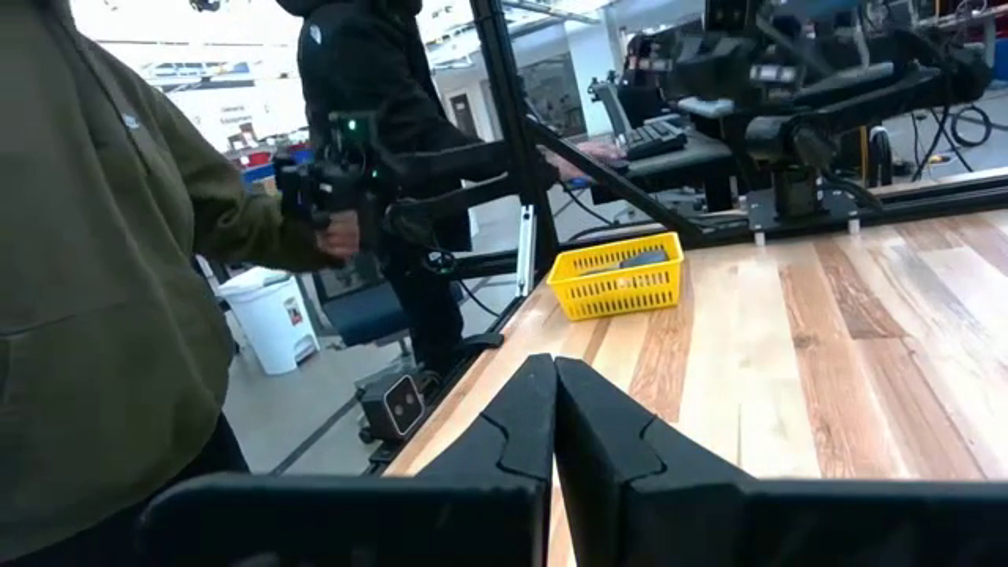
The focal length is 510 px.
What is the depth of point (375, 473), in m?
0.426
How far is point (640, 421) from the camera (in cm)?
7.3
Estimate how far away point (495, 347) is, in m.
0.603
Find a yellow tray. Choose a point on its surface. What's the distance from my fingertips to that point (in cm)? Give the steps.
Where the fingertips would meet: pixel (555, 375), depth ≈ 10.9 cm
Yellow tray: pixel (627, 290), depth ≈ 58.1 cm
Forward = object depth - fingertip depth = 58.1 - 10.9 = 47.2 cm
Right of the fingertips ≈ 12.8 cm
Down from the fingertips ≈ -1.6 cm
Total distance = √(forward² + right² + down²) = √(47.2² + 12.8² + (-1.6)²) = 48.9 cm
